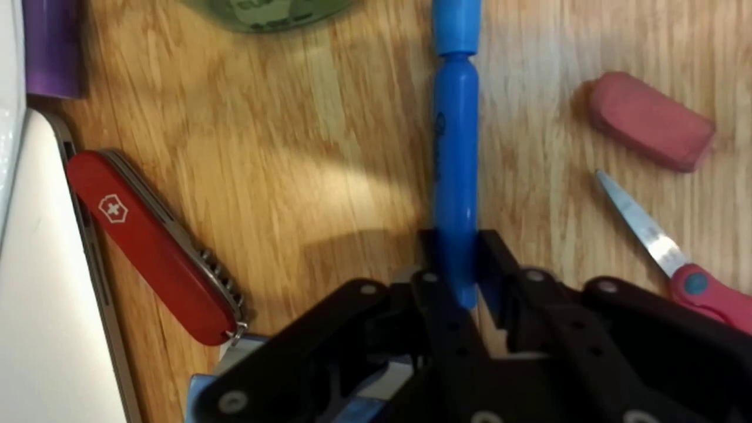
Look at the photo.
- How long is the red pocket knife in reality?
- Probably 9 cm.
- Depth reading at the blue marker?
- About 16 cm from the camera.
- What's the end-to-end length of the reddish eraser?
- I'd guess 5 cm.
